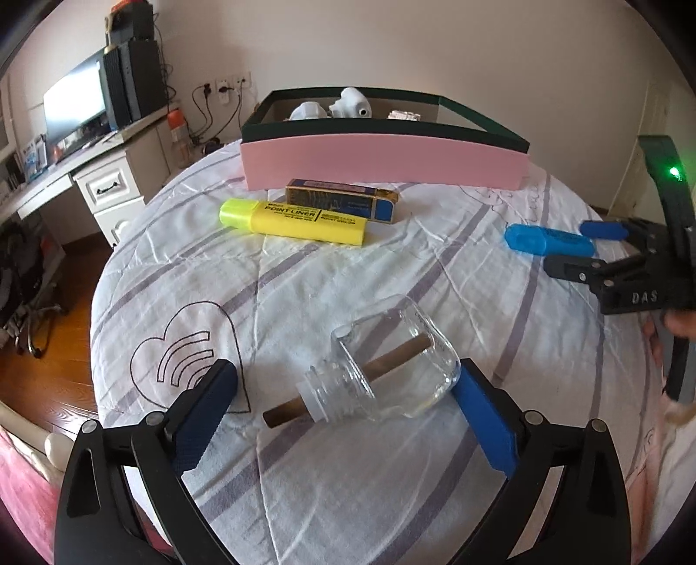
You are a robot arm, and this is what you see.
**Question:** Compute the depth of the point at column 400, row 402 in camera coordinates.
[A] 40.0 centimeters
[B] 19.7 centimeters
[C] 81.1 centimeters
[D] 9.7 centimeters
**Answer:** [D]

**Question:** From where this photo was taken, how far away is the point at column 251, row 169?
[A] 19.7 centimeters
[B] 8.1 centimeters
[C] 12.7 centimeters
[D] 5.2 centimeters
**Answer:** [A]

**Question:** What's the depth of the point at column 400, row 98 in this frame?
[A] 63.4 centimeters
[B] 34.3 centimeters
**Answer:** [B]

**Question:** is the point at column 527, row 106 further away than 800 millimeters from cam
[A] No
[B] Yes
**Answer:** [B]

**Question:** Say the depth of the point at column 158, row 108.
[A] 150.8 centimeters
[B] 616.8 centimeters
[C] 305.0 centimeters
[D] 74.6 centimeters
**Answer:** [D]

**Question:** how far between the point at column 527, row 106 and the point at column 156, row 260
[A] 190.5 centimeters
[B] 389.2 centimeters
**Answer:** [A]

